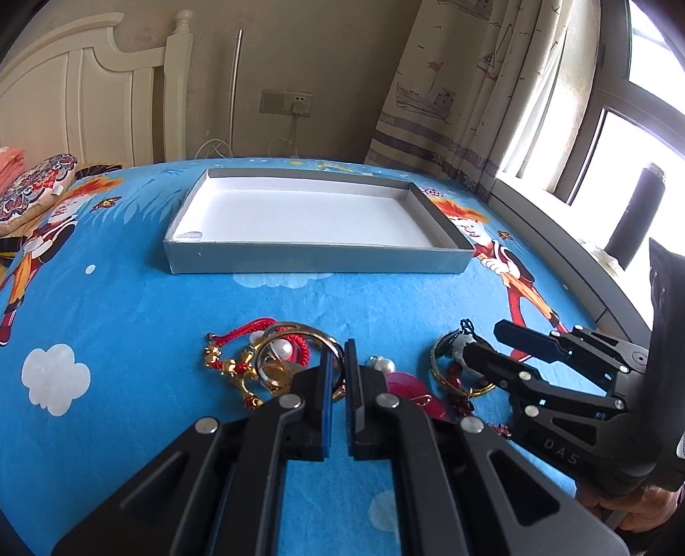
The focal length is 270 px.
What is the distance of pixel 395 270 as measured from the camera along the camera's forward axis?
249 millimetres

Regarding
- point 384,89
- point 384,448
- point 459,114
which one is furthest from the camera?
point 384,89

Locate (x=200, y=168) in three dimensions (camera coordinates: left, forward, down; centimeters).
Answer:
(21.7, 35.0, -17.0)

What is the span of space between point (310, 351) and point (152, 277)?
5.84 inches

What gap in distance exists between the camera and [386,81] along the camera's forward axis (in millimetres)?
778

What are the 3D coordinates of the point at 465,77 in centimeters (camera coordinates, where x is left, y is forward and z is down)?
(-32.0, 50.3, -52.1)

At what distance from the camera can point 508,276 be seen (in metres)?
0.299

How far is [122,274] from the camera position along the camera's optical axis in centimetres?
18.1

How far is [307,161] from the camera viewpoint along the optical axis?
439mm

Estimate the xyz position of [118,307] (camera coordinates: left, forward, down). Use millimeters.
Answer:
(175, 157, 22)

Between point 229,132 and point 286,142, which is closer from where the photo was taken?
point 229,132

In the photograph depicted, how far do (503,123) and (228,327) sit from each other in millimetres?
582

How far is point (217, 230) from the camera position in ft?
0.809

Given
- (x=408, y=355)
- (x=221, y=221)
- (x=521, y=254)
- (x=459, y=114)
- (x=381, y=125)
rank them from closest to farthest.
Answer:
(x=408, y=355), (x=221, y=221), (x=521, y=254), (x=459, y=114), (x=381, y=125)

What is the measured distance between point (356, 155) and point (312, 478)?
40.36 inches

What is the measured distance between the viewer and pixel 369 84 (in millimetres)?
778

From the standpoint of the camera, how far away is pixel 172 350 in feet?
0.484

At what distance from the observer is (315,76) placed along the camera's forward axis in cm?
72.1

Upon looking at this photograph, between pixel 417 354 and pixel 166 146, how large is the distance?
3.070 feet

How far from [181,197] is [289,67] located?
2.328 ft

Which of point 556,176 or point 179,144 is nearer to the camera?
point 556,176

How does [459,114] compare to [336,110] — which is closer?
[459,114]

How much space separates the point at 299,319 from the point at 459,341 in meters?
0.115
